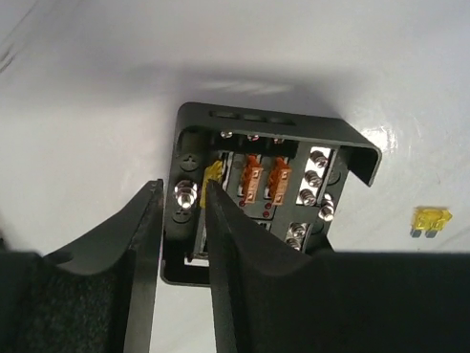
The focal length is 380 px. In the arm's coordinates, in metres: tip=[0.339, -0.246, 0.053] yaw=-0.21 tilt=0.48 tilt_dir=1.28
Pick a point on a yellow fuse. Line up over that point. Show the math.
Yellow fuse: at (430, 221)
Spot straight below the gripper: (167, 164)
Offset right in the image ≈ 0.150 m
Offset up in the image ≈ -0.053 m
Image right, in the arm's axes = (cos(yaw), sin(yaw)) = (cos(-0.21), sin(-0.21)) = (0.978, -0.208)
Image up, in the arm's axes = (-sin(yaw), cos(yaw)) = (0.208, 0.978)
Move = offset right · image right + offset up · image up = 0.150 · (0.978, -0.208) + (-0.053) · (0.208, 0.978) = (0.136, -0.083) m
Goal = tip + move = (0.339, -0.246) + (0.136, -0.083) = (0.475, -0.329) m
Length of the move = √(0.136² + (-0.083)²) = 0.159 m
Lined up already (within 0.02 m)? 0.159 ≥ 0.02, so no
